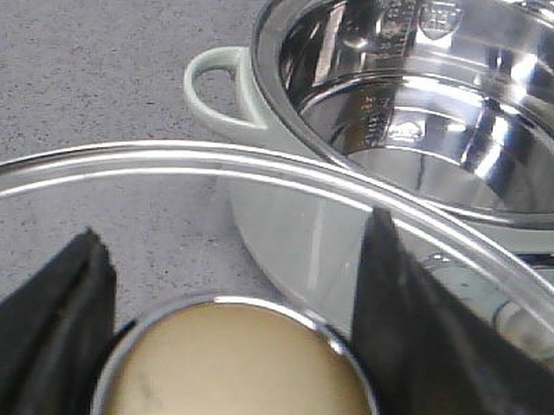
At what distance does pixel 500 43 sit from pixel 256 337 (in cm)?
40.2

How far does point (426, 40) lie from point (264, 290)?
20.4cm

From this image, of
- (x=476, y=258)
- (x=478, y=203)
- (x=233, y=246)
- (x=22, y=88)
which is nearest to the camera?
(x=476, y=258)

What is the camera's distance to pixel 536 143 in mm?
452

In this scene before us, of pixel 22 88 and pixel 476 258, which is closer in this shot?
pixel 476 258

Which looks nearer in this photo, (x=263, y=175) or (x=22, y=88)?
(x=263, y=175)

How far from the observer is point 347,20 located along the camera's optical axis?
432 millimetres

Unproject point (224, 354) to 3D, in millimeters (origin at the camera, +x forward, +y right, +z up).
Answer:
(101, -8, -21)

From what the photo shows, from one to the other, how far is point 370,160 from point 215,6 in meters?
0.253

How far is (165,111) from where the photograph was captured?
1.718 feet

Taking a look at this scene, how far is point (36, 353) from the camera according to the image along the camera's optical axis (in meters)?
0.084

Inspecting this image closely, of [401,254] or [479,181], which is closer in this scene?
[401,254]

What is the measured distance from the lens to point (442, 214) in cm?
19.3

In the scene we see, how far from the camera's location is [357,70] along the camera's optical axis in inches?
18.13

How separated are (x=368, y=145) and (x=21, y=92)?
272 millimetres

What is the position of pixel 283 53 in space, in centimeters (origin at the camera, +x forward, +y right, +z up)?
(37.4, 0.4, 8.6)

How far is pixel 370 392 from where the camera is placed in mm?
101

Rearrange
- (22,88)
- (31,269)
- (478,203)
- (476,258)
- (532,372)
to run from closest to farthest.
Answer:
(532,372), (476,258), (31,269), (478,203), (22,88)

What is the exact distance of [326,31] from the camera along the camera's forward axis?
42.4 centimetres

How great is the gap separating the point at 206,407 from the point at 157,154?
112 millimetres

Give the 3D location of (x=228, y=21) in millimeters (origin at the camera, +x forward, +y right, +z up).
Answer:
(618, -45, 172)

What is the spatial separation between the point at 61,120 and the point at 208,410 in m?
0.448

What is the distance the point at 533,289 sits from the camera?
0.178 metres
